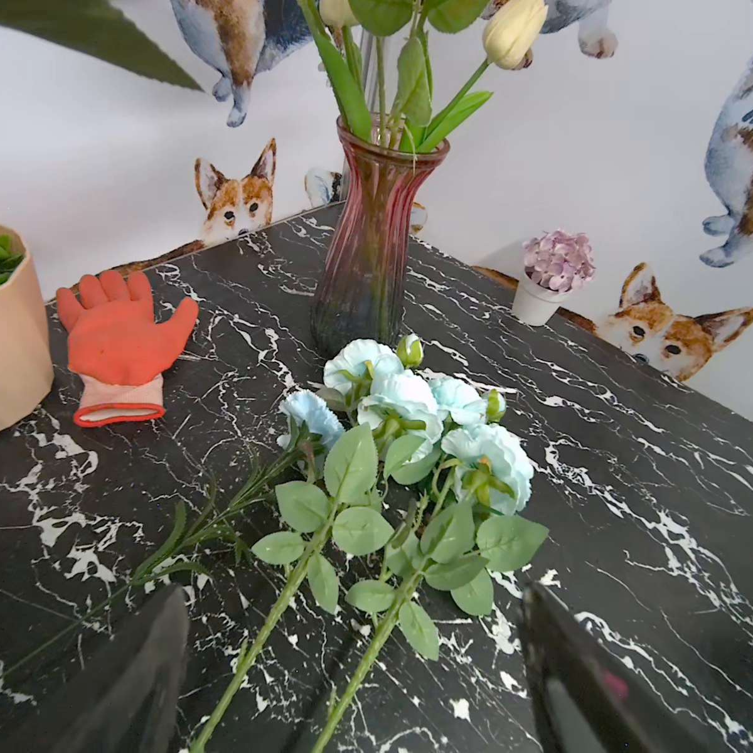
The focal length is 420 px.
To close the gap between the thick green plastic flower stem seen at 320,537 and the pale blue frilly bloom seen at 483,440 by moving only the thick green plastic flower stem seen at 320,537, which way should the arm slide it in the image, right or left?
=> right
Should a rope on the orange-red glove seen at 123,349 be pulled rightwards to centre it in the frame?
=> yes
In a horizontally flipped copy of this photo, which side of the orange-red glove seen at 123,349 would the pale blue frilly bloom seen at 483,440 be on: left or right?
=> left
